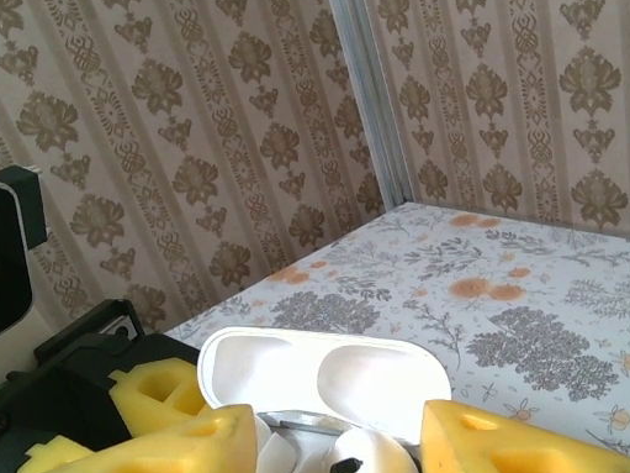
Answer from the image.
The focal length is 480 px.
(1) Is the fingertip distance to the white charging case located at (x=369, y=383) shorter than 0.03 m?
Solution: Yes.
